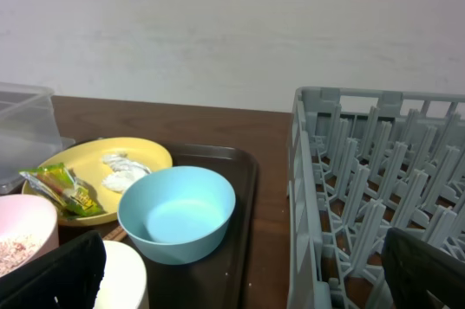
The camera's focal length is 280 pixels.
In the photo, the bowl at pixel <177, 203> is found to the left of the gripper.
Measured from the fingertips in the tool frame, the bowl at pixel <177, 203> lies 7.4cm left, 12.7cm down and 21.1cm forward.
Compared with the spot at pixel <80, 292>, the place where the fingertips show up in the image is higher.
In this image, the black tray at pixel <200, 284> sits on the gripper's left.
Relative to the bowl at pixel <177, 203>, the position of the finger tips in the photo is lower.
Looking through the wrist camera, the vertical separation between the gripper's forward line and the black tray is 14.8cm down.
